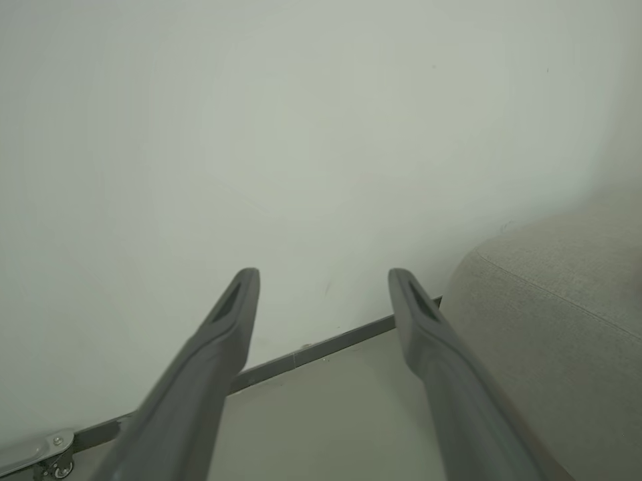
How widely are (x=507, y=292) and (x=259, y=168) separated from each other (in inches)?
19.13

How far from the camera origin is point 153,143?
551mm

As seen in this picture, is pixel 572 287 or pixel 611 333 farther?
pixel 572 287

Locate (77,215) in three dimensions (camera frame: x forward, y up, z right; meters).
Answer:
(0.546, 0.042, -0.403)

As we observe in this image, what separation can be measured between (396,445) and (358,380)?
182 mm

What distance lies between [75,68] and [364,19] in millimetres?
478

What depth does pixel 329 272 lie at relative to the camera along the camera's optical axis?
779mm

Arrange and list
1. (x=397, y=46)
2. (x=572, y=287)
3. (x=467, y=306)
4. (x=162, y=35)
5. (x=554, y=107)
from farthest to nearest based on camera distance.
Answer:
(x=554, y=107) → (x=397, y=46) → (x=467, y=306) → (x=162, y=35) → (x=572, y=287)

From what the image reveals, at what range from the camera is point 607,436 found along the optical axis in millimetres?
368

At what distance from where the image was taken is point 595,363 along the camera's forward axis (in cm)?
38.1

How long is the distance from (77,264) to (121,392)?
1.004ft

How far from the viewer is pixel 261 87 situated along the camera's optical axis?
0.58 m

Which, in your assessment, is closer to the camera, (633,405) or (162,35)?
(633,405)

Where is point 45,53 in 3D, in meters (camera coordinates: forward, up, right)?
(0.459, 0.264, -0.388)

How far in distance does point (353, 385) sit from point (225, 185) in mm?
543

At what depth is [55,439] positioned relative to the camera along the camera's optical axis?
0.63m

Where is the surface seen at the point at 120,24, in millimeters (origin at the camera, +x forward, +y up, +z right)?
(479, 314, -291)

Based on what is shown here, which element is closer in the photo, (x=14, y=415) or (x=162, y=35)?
(x=162, y=35)

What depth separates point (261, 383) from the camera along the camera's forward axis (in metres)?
0.80

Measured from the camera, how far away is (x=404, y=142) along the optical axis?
727 millimetres

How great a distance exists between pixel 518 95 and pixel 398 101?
35.3 centimetres

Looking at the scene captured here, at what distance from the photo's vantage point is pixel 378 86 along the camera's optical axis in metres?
0.66

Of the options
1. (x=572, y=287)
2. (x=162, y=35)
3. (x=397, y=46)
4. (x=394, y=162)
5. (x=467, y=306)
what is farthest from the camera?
(x=394, y=162)
